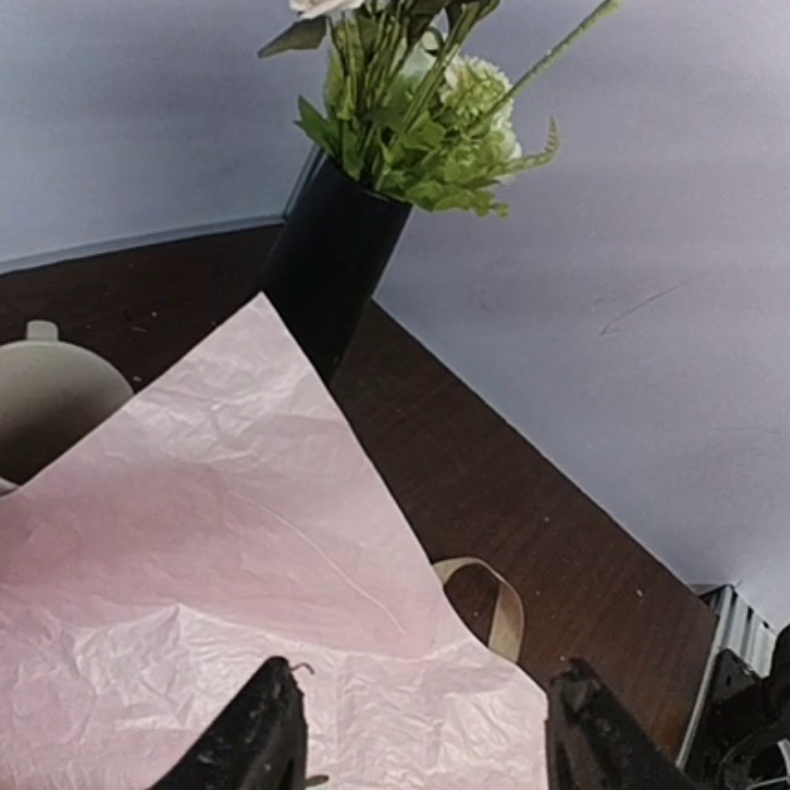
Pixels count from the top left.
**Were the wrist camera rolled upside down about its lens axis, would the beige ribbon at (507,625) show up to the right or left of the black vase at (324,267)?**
left

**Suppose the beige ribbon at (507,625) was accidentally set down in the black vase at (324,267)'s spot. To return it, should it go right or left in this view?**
right

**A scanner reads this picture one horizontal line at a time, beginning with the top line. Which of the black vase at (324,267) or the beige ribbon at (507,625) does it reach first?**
the black vase

